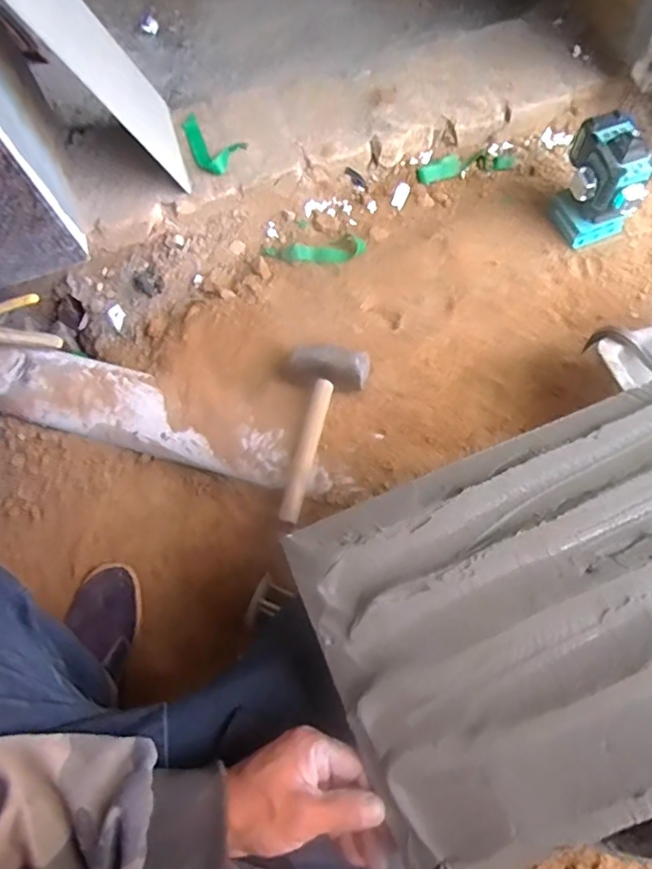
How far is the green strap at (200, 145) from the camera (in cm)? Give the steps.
Edges: (187, 116), (245, 149)
True size ≈ 12.0 cm
Size in pixels = √((245 - 187)² + (149 - 116)²) = 67 px
Focal length ≈ 560 px
Distance from the camera = focal length × true size / size in pixels = 560 × 12.0 / 67 = 100.3 cm
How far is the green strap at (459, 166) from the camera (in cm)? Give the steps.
Edges: (415, 175), (513, 156)
True size ≈ 18.1 cm
Size in pixels = √((513 - 415)² + (175 - 156)²) = 100 px
Distance from the camera = focal length × true size / size in pixels = 560 × 18.1 / 100 = 101.4 cm
